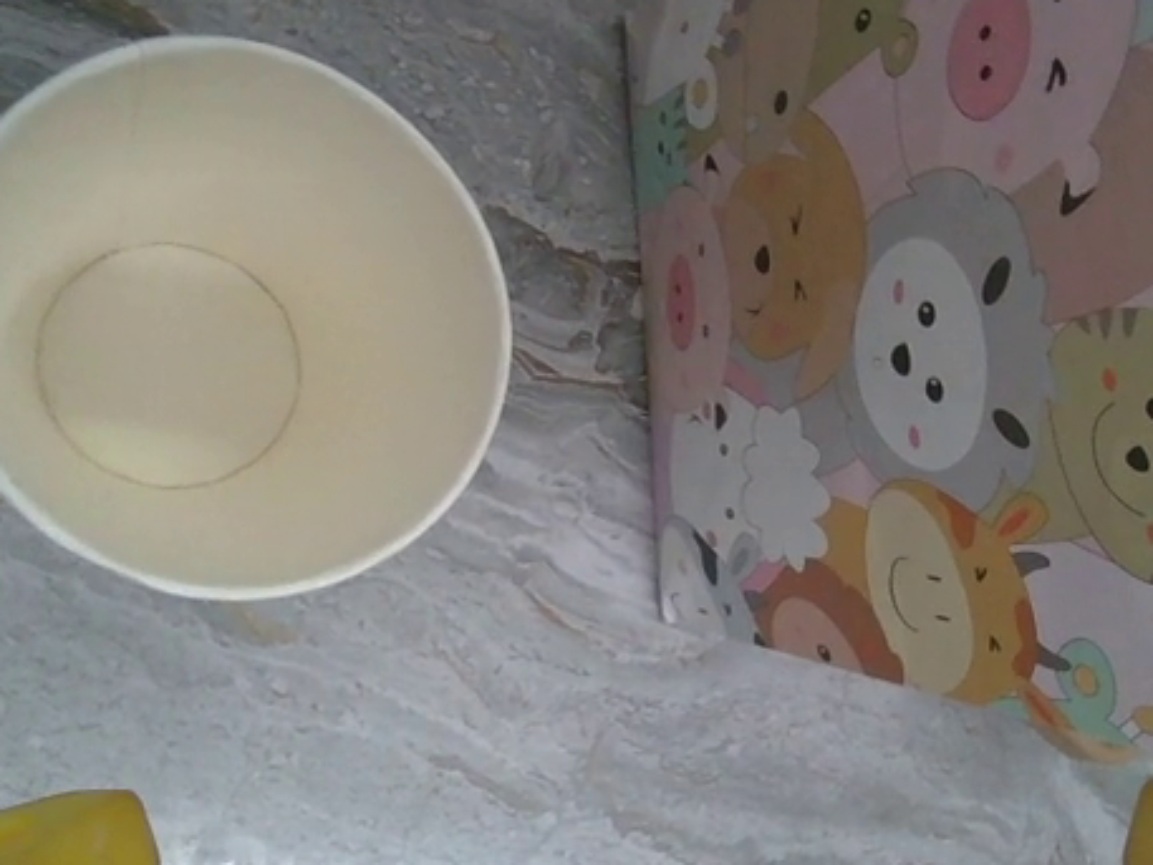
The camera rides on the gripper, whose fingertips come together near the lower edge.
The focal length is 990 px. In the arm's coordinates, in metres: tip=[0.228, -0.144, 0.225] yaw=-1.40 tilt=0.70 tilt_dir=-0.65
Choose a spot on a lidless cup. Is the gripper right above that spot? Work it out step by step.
Lidless cup: pixel (218, 313)
Where the gripper would land: (230, 601)
Gap right in the picture ≈ -0.007 m
Gap up in the picture ≈ 0.076 m
Picture right, in the arm's axes = (cos(yaw), sin(yaw)) = (cos(-1.40), sin(-1.40)) = (0.170, -0.985)
Picture up, in the arm's axes = (-sin(yaw), cos(yaw)) = (0.985, 0.170)
Move = gap right * picture right + gap up * picture up = -0.007 * (0.170, -0.985) + 0.076 * (0.985, 0.170) = (0.074, 0.020) m
New position = tip + move = (0.228, -0.144) + (0.074, 0.020) = (0.302, -0.124) m
Length of the move = sqrt(0.074^2 + 0.020^2) = 0.077 m
Lined up (within 0.02 m)? 0.077 >= 0.02, so no
